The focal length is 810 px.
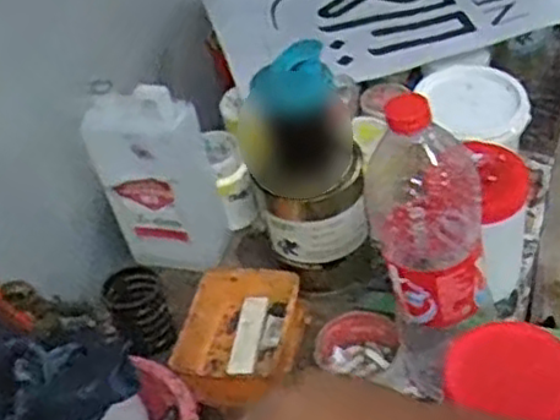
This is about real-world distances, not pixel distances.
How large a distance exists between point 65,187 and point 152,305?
205 mm

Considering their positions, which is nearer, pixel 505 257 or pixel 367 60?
pixel 505 257

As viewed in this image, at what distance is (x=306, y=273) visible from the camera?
2.750 ft

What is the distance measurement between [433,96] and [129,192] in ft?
1.119

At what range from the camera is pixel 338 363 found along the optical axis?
76.3cm

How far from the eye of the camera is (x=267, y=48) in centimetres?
96.8

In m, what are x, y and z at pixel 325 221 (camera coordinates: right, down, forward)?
(0.045, 0.011, 0.790)

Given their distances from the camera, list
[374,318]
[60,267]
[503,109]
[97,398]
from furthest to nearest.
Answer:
[60,267]
[503,109]
[374,318]
[97,398]

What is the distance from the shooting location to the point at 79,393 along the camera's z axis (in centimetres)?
55.9

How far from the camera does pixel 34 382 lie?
0.564m

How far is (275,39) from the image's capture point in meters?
0.973

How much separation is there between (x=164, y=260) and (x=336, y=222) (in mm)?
226

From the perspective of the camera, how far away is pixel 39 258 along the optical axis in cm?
96.4

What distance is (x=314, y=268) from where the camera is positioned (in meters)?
0.831

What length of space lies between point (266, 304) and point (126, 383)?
0.290m

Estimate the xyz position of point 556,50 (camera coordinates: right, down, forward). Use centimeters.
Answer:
(39.3, -22.8, 111.2)

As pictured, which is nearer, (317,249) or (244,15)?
(317,249)

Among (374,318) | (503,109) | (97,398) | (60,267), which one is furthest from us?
(60,267)

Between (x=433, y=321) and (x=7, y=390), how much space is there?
12.01 inches

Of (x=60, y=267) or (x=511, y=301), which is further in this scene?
(x=60, y=267)

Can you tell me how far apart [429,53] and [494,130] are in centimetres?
14.2

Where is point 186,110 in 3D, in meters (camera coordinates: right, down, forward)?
(-0.087, -0.097, 0.827)

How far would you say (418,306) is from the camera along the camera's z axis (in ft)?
2.062
